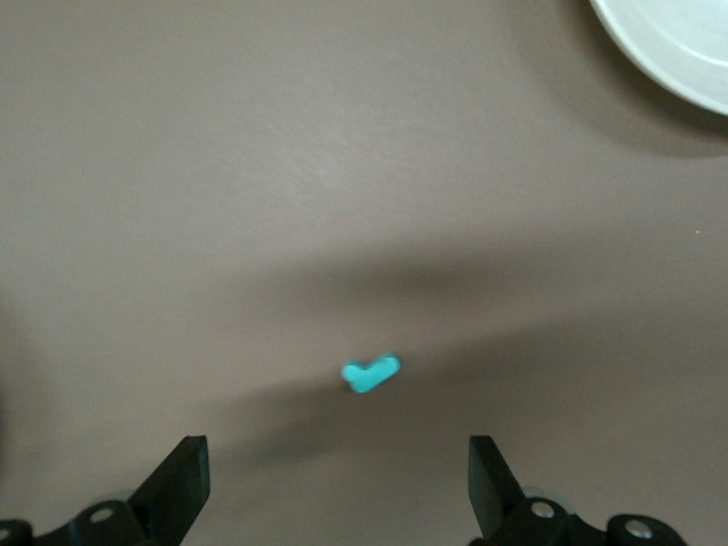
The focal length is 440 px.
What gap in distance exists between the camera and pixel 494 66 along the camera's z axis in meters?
0.20

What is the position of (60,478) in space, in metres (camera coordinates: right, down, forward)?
(-0.164, 0.107, 0.234)

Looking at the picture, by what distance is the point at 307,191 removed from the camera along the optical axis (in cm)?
21.0

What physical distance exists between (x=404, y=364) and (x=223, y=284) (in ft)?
0.32

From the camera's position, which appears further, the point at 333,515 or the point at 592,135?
the point at 333,515

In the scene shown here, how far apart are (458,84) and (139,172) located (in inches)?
6.16

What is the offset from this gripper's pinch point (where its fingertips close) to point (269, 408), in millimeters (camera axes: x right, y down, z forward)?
(-40, 5, 62)

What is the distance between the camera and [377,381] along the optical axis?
8.56 inches

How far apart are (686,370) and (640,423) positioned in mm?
35

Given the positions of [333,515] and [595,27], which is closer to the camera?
[595,27]

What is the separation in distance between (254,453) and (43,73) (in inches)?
8.28

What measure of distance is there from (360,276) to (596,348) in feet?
0.41

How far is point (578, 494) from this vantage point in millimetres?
231

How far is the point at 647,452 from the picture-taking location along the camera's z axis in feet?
0.75

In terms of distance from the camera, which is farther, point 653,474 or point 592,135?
point 653,474

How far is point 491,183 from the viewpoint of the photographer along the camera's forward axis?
0.21 meters

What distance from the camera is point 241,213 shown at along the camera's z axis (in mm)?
212

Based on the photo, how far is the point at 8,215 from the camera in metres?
0.21

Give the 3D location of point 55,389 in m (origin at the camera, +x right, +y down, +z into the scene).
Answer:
(-0.162, 0.058, 0.227)

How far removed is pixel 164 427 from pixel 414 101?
20.6 cm

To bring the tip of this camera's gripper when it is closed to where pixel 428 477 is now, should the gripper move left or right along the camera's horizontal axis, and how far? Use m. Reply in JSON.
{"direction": "right", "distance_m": 0.042}

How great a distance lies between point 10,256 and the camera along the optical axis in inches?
8.54

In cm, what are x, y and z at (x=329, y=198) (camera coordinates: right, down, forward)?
(-1.8, -3.8, 21.1)

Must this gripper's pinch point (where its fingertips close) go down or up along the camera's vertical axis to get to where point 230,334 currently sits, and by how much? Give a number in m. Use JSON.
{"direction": "up", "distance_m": 0.034}

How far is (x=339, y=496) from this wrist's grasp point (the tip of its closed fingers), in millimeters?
88
